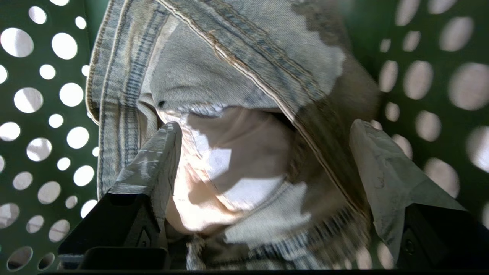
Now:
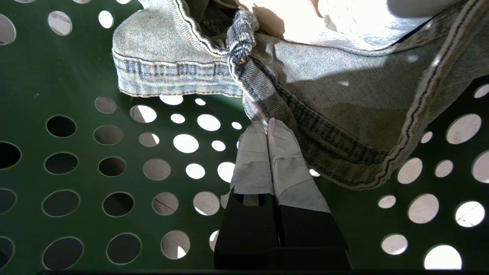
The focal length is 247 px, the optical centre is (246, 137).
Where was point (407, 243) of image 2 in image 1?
out of view
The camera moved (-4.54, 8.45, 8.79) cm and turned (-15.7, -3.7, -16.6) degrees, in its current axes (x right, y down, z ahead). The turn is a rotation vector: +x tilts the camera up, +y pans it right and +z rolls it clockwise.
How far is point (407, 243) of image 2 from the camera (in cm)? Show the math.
In image 1: out of view, so can't triangulate
Depth by eye ≈ 12.4 cm
